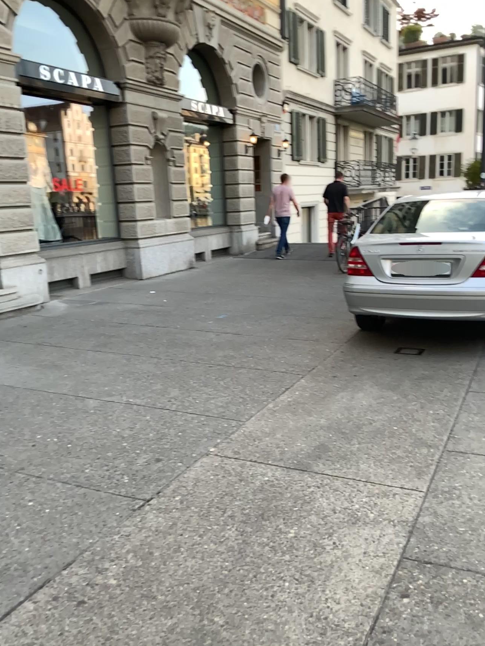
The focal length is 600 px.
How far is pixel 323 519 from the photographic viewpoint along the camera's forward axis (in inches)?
107

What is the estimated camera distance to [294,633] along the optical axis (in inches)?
80.5

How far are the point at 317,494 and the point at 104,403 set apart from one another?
6.45 ft

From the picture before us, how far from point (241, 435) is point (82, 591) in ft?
5.21

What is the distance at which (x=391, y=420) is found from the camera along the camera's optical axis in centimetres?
387

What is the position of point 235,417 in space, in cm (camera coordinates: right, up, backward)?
(-5, -64, -403)

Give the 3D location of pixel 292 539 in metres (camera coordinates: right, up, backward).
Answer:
(0.21, -0.93, -2.58)

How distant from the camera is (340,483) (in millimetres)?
3061

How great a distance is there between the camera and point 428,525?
8.61ft

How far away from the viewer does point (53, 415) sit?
416 cm

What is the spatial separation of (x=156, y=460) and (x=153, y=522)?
0.68 meters

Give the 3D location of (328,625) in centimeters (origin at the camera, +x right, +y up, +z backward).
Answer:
(30, -104, -207)

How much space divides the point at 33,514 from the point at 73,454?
0.66m

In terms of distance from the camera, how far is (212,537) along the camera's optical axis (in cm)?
263

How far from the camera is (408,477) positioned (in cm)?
308

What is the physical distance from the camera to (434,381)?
4.58m

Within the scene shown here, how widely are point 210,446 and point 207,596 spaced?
4.51 ft
